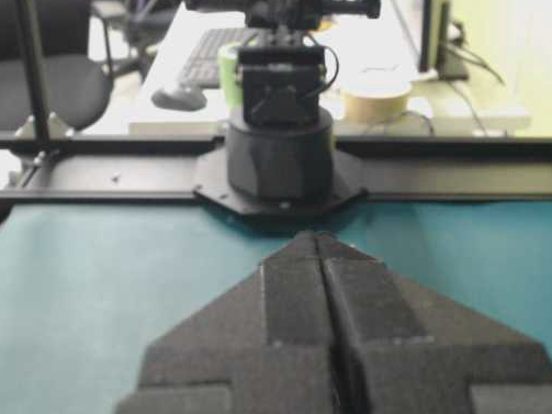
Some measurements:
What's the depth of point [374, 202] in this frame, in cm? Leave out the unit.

67.3

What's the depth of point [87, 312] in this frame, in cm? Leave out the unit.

53.1

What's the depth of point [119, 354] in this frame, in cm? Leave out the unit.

49.0

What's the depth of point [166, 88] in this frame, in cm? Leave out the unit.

97.8

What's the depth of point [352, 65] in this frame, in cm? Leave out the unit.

114.8

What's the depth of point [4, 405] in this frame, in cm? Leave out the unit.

44.8

